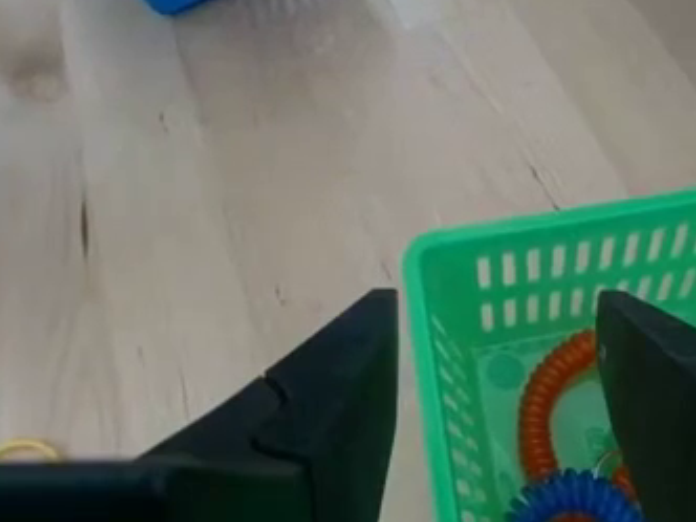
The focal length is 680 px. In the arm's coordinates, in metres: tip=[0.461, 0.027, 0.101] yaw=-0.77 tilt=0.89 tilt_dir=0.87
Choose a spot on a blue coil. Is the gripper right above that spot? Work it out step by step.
Blue coil: at (573, 495)
Spot straight below the gripper: (510, 449)
Offset right in the picture: about 0.015 m
Offset up in the picture: about -0.016 m
Picture right, in the arm's axes = (cos(yaw), sin(yaw)) = (cos(-0.77), sin(-0.77)) = (0.718, -0.696)
Picture up, in the arm's axes = (-sin(yaw), cos(yaw)) = (0.696, 0.718)
Move = offset right * picture right + offset up * picture up = 0.015 * (0.718, -0.696) + (-0.016) * (0.696, 0.718) = (0.000, -0.022) m
New position = tip + move = (0.461, 0.027) + (0.000, -0.022) = (0.461, 0.005) m
Distance to move = sqrt(0.000^2 + (-0.022)^2) = 0.022 m
Lined up (within 0.02 m)? 0.022 >= 0.02, so no
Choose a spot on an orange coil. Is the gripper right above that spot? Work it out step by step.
Orange coil: at (560, 386)
Spot straight below the gripper: (510, 449)
Offset right in the picture: about 0.016 m
Offset up in the picture: about 0.017 m
Picture right, in the arm's axes = (cos(yaw), sin(yaw)) = (cos(-0.77), sin(-0.77)) = (0.718, -0.696)
Picture up, in the arm's axes = (-sin(yaw), cos(yaw)) = (0.696, 0.718)
Move = offset right * picture right + offset up * picture up = 0.016 * (0.718, -0.696) + 0.017 * (0.696, 0.718) = (0.023, 0.001) m
New position = tip + move = (0.461, 0.027) + (0.023, 0.001) = (0.484, 0.028) m
Distance to move = sqrt(0.023^2 + 0.001^2) = 0.023 m
Lined up (within 0.02 m)? 0.023 >= 0.02, so no
